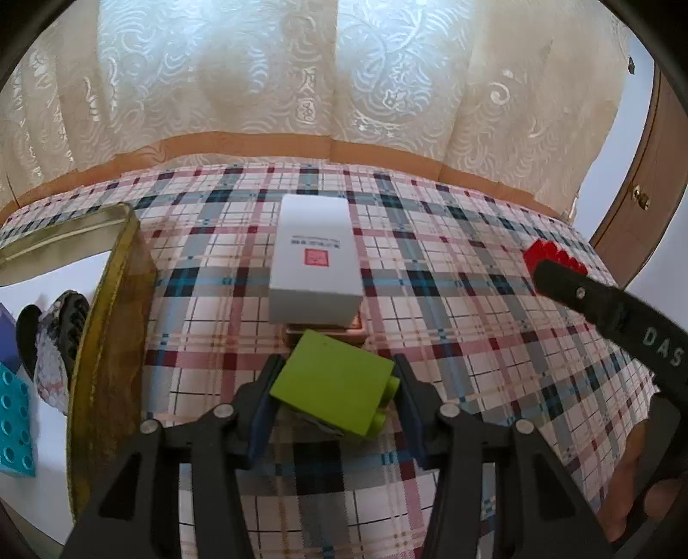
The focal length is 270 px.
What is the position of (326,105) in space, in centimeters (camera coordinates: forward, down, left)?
(23.3, -20.6, 1.1)

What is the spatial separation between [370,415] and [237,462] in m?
0.047

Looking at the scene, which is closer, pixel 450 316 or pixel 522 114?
pixel 450 316

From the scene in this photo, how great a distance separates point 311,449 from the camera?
0.104m

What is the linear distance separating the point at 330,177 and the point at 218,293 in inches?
7.19

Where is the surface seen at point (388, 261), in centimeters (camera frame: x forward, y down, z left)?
(19.2, -2.4, -3.8)

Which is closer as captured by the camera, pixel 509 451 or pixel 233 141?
pixel 509 451

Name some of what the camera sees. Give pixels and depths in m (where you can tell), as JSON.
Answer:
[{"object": "tin", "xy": [107, 343]}, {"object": "green brick", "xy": [332, 394], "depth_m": 0.088}]

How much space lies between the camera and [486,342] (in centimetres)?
15.7

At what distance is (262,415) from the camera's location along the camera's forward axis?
3.05 inches

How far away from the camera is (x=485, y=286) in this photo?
19.4 cm

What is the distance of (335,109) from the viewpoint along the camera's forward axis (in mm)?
240

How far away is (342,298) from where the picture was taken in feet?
0.367

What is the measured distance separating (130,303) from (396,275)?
0.558ft

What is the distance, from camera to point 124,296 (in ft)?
0.329

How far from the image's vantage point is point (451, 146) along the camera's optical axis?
27.9 cm

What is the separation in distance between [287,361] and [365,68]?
28.4cm

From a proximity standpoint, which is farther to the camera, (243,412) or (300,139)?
(300,139)
